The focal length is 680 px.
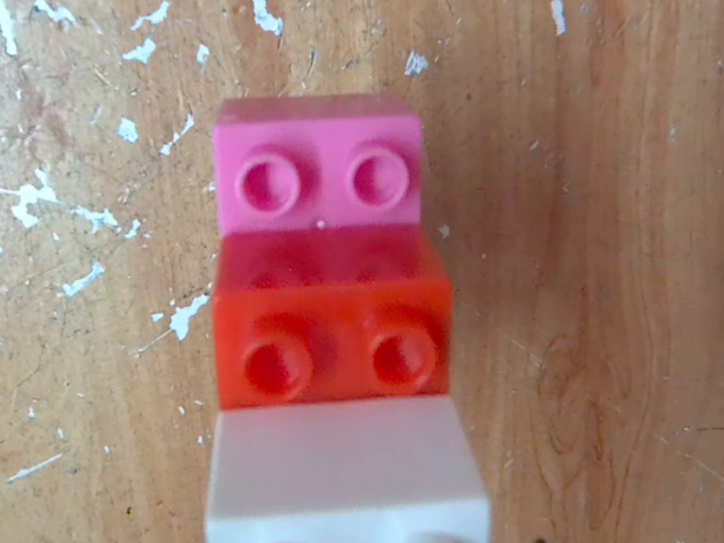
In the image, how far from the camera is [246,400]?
0.090 metres

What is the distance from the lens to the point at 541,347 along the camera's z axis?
9.24 inches

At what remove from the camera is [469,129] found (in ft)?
0.662

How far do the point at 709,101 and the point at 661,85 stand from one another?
0.056 ft

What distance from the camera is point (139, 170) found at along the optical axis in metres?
0.194

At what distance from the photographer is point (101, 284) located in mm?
206

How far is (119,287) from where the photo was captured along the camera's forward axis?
0.207 m

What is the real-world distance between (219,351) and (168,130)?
0.389ft

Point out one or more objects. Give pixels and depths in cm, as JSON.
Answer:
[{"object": "red brick", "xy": [336, 341], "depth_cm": 9.1}, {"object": "pink brick", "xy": [321, 164], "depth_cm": 10.1}]

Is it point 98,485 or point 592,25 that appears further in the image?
point 98,485

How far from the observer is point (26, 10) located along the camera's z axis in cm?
17.3

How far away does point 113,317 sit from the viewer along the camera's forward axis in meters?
0.211

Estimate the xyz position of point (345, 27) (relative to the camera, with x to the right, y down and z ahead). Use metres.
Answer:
(-0.005, -0.065, 0.186)

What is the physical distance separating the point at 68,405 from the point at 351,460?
6.58 inches

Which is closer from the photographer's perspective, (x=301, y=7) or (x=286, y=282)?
(x=286, y=282)

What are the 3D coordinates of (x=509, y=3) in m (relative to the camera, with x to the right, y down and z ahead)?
(0.042, -0.072, 0.189)

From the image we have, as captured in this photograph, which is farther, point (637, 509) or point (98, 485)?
point (637, 509)

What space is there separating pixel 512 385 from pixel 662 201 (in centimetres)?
7.5
